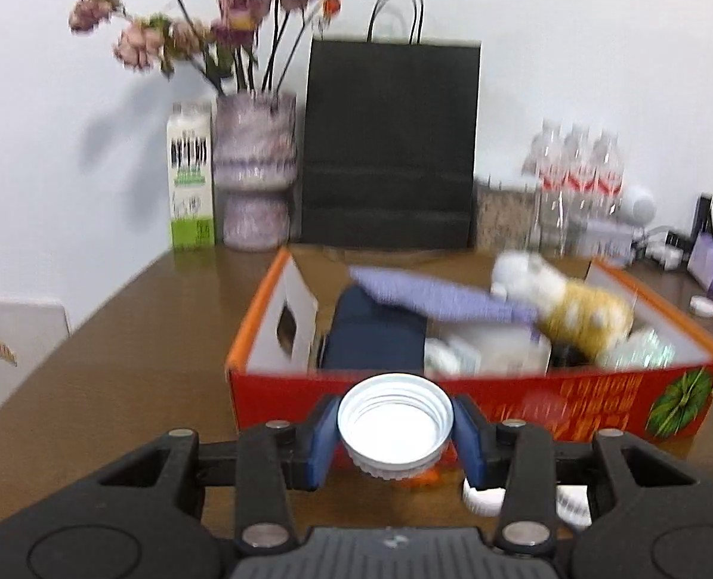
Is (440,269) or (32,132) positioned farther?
(32,132)

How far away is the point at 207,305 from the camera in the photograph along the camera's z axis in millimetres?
482

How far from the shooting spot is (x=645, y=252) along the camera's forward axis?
0.692 meters

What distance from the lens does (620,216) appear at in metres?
0.716

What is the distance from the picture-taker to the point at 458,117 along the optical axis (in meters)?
0.606

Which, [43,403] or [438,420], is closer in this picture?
[438,420]

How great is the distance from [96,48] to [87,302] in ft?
1.719

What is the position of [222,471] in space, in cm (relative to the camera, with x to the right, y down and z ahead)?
(-3.2, 4.1, 9.4)

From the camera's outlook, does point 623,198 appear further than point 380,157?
Yes

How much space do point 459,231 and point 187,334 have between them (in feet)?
1.402

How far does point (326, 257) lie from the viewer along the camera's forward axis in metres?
0.435

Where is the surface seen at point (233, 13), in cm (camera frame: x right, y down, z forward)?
(-16.3, -34.6, 47.0)

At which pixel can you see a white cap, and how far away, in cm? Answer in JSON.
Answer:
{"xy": [395, 424], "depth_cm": 12.9}

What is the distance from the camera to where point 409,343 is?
0.296 meters

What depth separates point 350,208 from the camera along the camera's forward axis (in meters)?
0.659

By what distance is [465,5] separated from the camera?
635mm

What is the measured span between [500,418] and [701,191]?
87.6cm

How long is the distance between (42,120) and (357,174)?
2.232ft

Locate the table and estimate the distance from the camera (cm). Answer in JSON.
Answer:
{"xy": [103, 350], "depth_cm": 37.7}
